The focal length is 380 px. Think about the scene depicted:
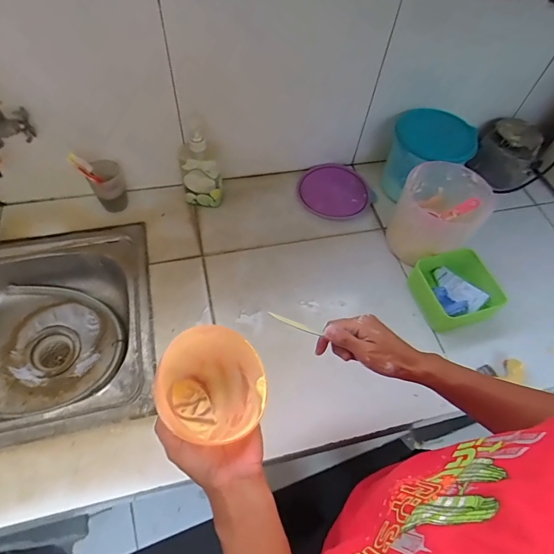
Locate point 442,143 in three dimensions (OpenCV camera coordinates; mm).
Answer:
(339, -271, 773)

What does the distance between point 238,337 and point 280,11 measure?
1.953 ft

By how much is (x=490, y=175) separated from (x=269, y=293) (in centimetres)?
58.4

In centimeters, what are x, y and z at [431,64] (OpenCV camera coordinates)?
(34.4, -47.4, 84.3)

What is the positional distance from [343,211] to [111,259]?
507 millimetres

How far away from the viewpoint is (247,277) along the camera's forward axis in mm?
775

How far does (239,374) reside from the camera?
448 mm

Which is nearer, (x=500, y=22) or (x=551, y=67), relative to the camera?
(x=500, y=22)

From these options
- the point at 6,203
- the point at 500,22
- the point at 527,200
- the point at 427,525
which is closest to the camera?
the point at 427,525

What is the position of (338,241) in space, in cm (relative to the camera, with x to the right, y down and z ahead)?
(13.3, -7.7, 81.9)

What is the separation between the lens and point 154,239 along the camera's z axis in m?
0.788

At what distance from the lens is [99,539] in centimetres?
119.5

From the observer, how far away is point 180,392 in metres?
0.439

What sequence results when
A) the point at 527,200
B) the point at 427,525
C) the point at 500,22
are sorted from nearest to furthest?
the point at 427,525, the point at 500,22, the point at 527,200

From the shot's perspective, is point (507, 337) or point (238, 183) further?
point (238, 183)

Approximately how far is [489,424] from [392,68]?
0.759 meters

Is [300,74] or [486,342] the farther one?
[300,74]

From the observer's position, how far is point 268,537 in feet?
1.149

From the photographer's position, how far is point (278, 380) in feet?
2.294

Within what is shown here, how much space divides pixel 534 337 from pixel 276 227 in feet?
1.771

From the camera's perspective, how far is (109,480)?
21.39 inches

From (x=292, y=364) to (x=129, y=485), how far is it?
32.1 cm

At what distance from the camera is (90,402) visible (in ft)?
2.002
